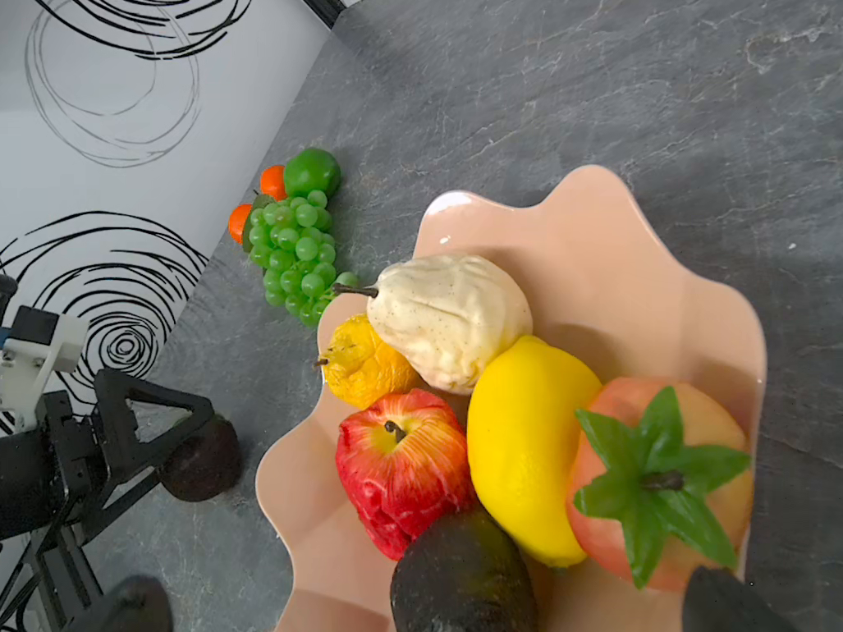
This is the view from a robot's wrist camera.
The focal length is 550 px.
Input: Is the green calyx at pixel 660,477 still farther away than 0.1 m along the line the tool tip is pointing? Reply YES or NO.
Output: NO
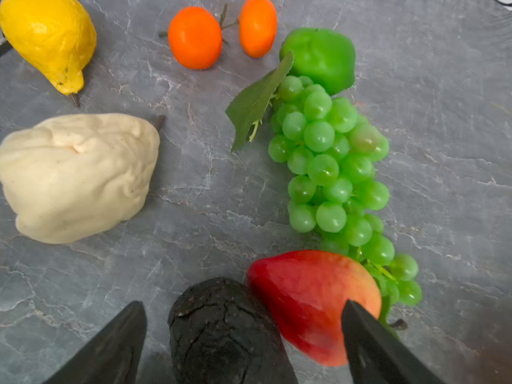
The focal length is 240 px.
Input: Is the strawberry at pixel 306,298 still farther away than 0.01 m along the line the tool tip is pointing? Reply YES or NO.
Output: YES
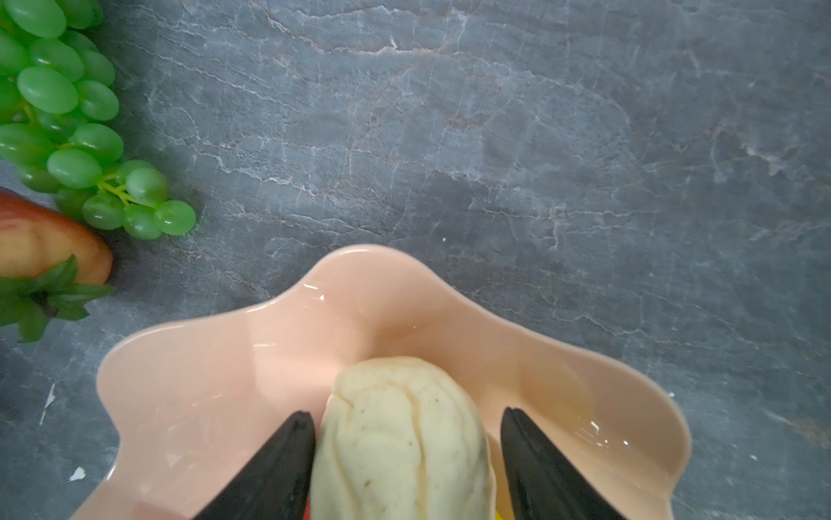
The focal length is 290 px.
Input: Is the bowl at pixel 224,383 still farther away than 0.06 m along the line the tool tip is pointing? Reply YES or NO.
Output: NO
